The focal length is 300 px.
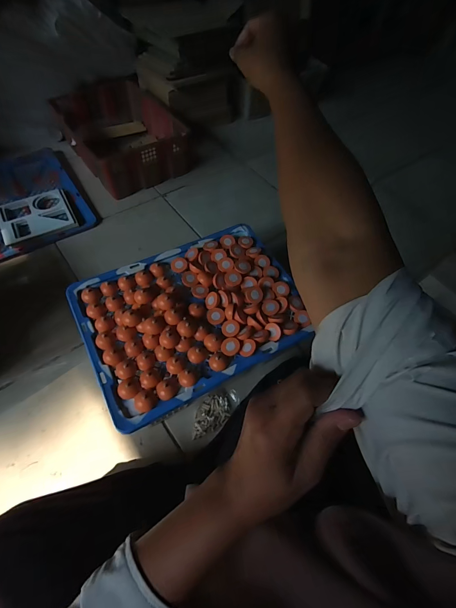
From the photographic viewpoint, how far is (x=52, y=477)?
62.5cm

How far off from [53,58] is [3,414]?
1.26 m

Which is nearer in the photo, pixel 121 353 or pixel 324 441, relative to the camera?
pixel 324 441

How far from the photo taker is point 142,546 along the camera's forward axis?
0.25m

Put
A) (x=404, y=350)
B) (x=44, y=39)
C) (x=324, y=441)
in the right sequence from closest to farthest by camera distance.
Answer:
1. (x=404, y=350)
2. (x=324, y=441)
3. (x=44, y=39)

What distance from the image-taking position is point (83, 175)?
1138mm

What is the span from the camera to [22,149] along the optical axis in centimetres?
119.1

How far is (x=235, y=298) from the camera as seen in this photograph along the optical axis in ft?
2.19

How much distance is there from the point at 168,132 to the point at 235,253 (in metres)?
0.77

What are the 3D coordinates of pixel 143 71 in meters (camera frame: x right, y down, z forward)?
(-0.360, -0.992, 1.269)

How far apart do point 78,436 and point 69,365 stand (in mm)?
170

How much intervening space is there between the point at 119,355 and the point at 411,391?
527mm

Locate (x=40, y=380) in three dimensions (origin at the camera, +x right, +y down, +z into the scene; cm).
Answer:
(-45.5, 18.6, 72.2)

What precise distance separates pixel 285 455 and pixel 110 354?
473 mm

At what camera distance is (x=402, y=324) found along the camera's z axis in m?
0.18

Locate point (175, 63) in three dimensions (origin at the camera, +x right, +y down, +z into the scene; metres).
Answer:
(-0.196, -0.898, 1.110)

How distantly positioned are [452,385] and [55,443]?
29.93 inches

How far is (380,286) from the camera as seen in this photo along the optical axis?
0.19 meters

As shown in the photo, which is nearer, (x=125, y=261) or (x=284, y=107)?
(x=284, y=107)

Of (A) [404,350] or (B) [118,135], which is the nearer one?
(A) [404,350]

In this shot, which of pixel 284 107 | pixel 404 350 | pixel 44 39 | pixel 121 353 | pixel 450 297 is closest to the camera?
pixel 404 350

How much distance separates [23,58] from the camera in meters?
1.08

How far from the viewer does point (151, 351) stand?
61.4 centimetres
